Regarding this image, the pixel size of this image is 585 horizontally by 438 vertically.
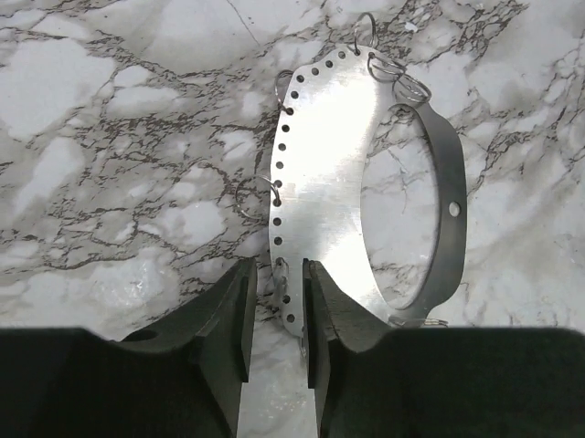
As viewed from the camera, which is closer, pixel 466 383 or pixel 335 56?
pixel 466 383

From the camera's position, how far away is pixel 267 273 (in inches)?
7.24

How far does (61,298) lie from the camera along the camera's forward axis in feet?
0.53

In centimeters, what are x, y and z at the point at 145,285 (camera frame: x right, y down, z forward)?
(-7.2, 3.0, 17.1)

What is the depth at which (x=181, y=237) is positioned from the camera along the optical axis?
0.18 metres

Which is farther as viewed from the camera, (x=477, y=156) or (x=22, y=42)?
(x=477, y=156)

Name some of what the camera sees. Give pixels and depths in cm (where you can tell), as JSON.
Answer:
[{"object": "counter", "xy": [111, 137], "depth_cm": 17.4}, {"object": "keyring", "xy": [276, 191]}]

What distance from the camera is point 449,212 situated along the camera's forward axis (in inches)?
8.27

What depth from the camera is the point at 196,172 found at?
0.18 meters

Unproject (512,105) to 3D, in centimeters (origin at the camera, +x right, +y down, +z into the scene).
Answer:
(13.9, -7.6, 22.8)

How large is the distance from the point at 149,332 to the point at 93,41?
0.17 m

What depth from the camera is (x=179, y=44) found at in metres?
0.19

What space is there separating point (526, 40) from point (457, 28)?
5.2 centimetres

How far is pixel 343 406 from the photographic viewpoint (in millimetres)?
59

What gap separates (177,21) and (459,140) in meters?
0.17

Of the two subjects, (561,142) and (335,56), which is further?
(561,142)

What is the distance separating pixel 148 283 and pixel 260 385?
2.93 inches

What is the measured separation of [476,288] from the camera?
0.21 m
